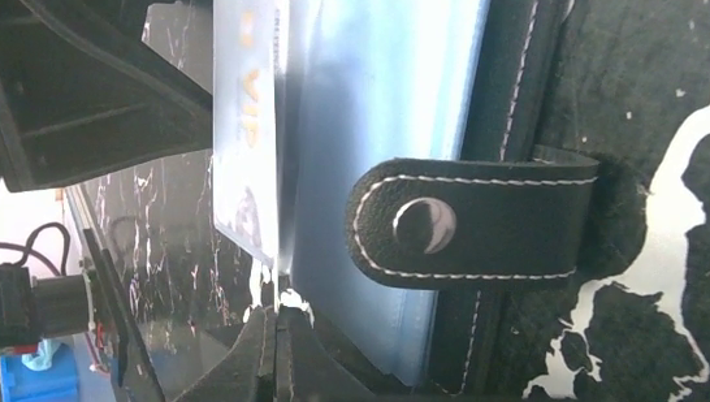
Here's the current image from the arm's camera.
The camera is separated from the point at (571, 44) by 0.108 meters.
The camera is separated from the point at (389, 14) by 0.131 meters.
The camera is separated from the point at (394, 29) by 0.130 meters.
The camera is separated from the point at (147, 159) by 0.222 meters.
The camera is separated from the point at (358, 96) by 0.144 meters.
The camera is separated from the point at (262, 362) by 0.097 meters.
